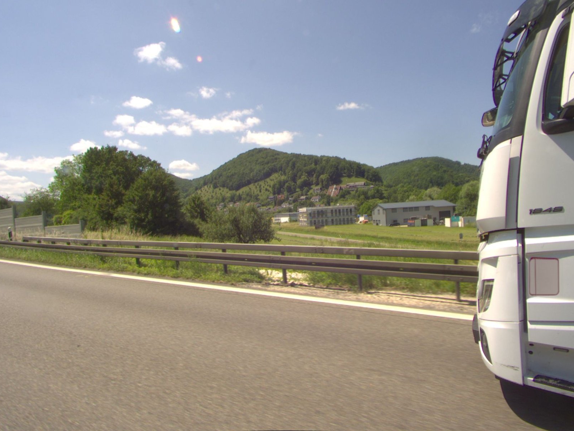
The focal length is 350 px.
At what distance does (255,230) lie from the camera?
4857 cm

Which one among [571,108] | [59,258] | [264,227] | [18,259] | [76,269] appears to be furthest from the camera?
[264,227]

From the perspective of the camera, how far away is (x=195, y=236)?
50.5m

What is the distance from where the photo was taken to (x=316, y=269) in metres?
8.06

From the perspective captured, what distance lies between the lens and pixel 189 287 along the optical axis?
27.8 ft

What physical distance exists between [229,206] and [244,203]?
151 inches

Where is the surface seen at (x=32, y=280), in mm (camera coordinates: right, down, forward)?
(-6990, 1714, 9554)

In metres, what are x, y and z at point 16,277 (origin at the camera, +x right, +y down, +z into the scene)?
(-7.88, 1.72, 10.13)

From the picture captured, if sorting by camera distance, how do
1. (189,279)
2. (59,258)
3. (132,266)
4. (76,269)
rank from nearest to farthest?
(189,279), (132,266), (76,269), (59,258)

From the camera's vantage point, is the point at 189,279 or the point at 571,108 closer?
the point at 571,108

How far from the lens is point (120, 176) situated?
63515mm

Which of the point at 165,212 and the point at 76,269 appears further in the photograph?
the point at 165,212

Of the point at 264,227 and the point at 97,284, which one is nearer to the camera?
the point at 97,284

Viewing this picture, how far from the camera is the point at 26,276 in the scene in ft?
33.8

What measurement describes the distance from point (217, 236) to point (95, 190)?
30.1m

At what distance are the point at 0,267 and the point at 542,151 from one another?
15936 mm

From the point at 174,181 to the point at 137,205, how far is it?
653 cm

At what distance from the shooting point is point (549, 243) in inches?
104

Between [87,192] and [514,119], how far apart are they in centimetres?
7366

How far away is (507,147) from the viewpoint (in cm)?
364

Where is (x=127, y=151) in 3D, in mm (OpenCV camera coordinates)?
(-30948, -11953, 68308)

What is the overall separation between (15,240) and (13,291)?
1103 cm

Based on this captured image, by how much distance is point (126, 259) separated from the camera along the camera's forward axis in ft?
42.6
